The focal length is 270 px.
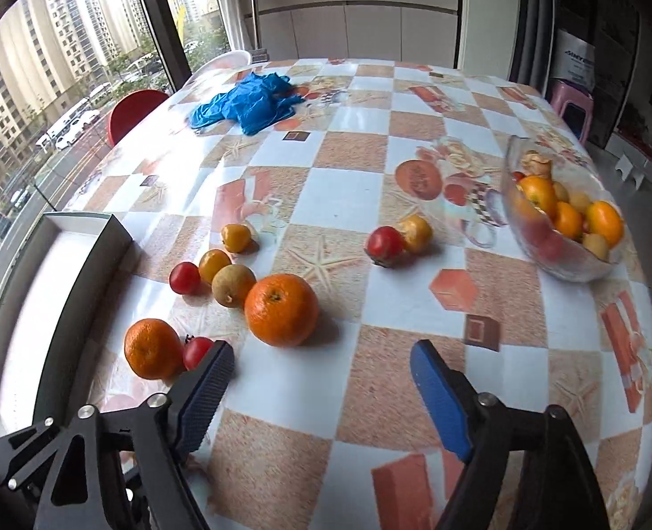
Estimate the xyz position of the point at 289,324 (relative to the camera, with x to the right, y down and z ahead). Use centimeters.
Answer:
(-1.7, 2.9, 12.9)

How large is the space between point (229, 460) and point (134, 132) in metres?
0.506

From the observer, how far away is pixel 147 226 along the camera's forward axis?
0.218 metres

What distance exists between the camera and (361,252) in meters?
0.179

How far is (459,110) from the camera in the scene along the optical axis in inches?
11.27

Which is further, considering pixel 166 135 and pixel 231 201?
pixel 166 135

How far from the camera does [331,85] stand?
345 millimetres

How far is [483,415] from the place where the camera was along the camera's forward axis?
62mm

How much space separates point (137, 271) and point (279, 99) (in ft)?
0.847

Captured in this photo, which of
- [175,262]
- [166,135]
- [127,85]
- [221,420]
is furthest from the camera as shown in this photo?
[127,85]

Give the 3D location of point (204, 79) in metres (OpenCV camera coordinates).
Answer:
(-0.261, -0.405, 0.450)

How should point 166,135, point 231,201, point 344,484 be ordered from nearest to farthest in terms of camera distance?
1. point 344,484
2. point 231,201
3. point 166,135

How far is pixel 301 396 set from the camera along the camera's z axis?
133 mm

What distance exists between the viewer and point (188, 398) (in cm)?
7.3

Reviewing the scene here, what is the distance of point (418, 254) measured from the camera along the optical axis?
17.4 centimetres

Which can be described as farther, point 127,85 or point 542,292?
point 127,85

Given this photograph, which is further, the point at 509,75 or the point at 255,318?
the point at 509,75

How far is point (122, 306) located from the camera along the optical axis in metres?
0.173

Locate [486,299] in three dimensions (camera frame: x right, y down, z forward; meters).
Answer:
(0.102, 0.021, 0.152)

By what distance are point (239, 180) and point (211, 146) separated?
0.092 meters

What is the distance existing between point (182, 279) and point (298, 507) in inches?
6.04

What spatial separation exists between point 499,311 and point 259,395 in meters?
0.153

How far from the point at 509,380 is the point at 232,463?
0.163 m
